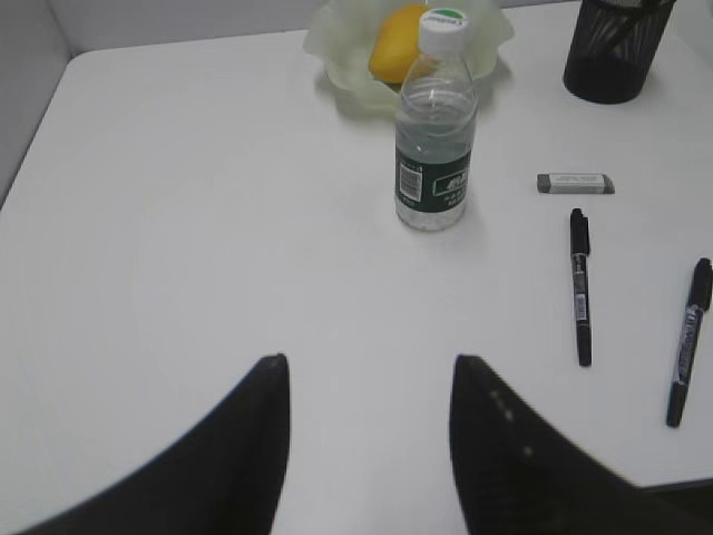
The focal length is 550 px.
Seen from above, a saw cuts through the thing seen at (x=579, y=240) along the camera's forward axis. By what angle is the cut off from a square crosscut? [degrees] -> 77 deg
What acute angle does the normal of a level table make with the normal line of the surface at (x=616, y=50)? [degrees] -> 88 deg
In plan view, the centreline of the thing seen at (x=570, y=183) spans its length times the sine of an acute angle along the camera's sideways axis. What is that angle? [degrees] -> 80 deg
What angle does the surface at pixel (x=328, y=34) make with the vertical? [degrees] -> 38 deg
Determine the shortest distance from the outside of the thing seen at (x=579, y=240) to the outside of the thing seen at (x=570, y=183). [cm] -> 2.9 cm
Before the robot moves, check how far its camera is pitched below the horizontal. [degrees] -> 52 deg
